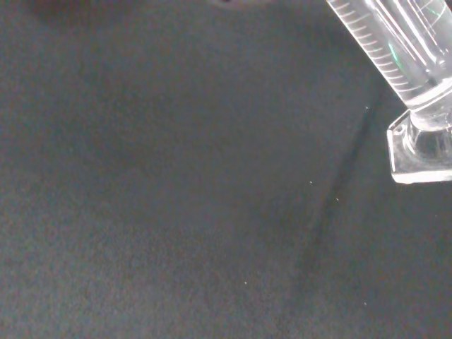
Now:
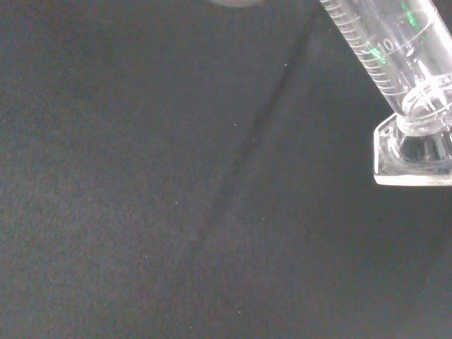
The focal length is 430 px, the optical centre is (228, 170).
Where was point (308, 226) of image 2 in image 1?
[432, 312]
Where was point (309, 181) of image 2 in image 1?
[422, 250]
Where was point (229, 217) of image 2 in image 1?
[318, 299]
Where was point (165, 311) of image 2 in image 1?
out of view
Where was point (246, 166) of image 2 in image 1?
[332, 232]
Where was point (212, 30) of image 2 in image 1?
[273, 81]
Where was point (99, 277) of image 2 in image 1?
out of view
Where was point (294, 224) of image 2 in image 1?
[410, 309]
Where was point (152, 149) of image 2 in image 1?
[214, 215]
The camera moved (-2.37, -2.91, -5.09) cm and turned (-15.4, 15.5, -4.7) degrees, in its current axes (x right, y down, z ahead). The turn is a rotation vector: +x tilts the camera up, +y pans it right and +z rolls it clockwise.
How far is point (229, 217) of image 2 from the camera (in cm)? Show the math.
Match in image 1: (318, 299)
Lens distortion: small
Without the rotation = (318, 299) rotated by (15.4, -15.5, 4.7) degrees = (193, 180)
Parallax in y = 180 - 217 = -37 px
Pixels from centre = 180 - 170 = 10 px
Depth = (focal length · move down - pixels from centre · move ahead) / parallax = (430 · (-2.91) - 10 · (-5.09)) / (-37) = (-1251.3 - (-50.9)) / (-37) = -1200.4 / (-37) = 32.4 cm
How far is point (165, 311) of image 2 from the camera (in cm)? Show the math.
Match in image 1: out of view, so can't triangulate
Estimated depth ≈ 31.4 cm
